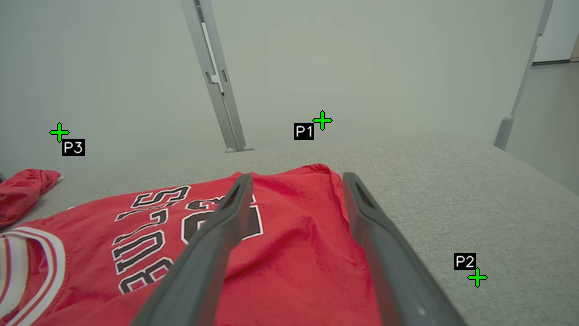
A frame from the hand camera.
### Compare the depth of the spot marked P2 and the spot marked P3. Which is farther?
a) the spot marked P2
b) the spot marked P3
b

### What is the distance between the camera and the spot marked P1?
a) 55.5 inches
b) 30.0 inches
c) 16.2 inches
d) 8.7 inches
b

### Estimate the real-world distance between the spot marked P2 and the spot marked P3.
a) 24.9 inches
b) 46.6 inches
b

